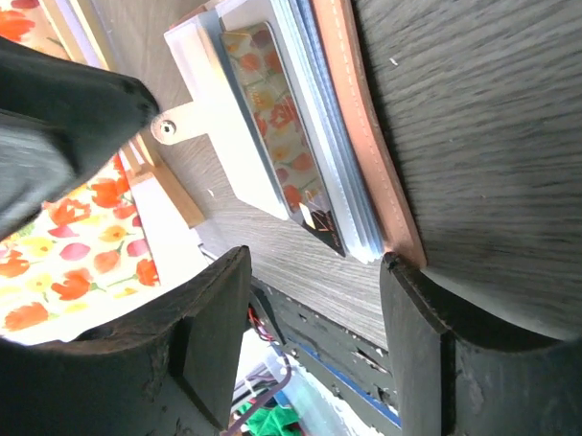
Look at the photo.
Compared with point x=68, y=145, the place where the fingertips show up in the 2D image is lower.
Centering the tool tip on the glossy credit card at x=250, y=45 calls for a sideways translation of 1.9cm left.
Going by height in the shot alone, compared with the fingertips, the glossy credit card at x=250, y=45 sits higher.
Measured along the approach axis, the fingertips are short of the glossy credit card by 4.0cm.
